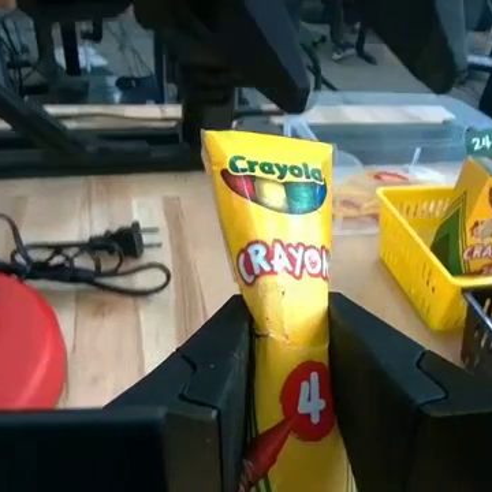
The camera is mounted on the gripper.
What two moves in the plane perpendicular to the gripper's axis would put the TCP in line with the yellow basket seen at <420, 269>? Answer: Right by 10.2cm and down by 6.7cm.
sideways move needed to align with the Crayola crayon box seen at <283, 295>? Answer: Left by 0.4cm.
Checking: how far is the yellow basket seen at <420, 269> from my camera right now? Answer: Around 30.0cm.
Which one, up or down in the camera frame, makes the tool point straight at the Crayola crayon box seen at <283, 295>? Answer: Up.
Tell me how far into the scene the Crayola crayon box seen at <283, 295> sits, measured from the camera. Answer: Around 9.2cm.
